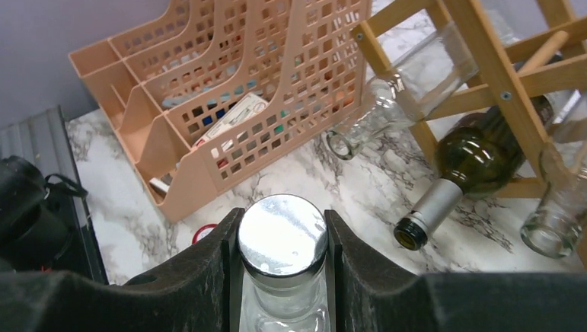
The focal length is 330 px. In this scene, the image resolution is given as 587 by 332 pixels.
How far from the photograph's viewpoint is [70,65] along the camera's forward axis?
54.2 cm

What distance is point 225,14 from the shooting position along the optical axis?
0.461 metres

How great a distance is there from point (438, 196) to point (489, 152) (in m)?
0.065

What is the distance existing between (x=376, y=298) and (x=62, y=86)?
66.1 cm

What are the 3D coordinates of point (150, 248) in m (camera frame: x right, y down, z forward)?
(-0.167, 0.096, 0.384)

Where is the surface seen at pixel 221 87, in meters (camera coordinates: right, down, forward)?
(-0.092, -0.101, 0.427)

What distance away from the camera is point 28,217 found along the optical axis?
33.6cm

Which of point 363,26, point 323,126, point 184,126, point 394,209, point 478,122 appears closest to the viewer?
point 478,122

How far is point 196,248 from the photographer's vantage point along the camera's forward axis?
98 mm

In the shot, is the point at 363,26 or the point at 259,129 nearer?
the point at 363,26

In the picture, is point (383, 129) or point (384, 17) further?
point (384, 17)

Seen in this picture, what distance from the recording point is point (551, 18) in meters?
0.312

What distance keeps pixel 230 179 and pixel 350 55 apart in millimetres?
217

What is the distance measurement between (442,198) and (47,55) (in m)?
0.594

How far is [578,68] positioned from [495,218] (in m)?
0.192

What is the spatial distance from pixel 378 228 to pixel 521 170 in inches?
6.20

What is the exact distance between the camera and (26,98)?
539 millimetres

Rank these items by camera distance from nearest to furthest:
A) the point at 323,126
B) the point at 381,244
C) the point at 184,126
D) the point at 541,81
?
the point at 541,81, the point at 381,244, the point at 184,126, the point at 323,126

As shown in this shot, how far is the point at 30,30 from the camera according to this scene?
48.7 cm

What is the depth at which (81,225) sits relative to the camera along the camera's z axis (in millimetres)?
417

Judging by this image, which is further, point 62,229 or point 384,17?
point 62,229

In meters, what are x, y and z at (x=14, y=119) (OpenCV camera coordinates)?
(-0.461, -0.076, 0.550)

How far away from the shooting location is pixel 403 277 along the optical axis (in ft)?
0.241
